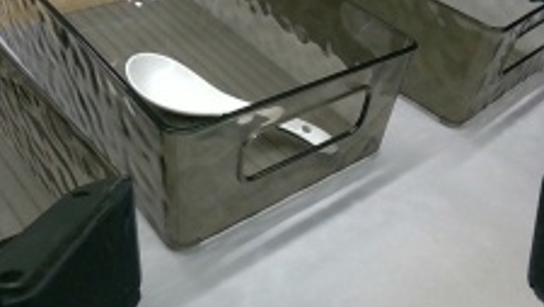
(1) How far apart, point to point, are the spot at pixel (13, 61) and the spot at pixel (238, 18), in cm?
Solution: 21 cm
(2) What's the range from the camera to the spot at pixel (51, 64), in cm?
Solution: 30 cm
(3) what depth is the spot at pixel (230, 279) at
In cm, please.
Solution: 25 cm
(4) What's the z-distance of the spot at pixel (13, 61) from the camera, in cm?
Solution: 23 cm
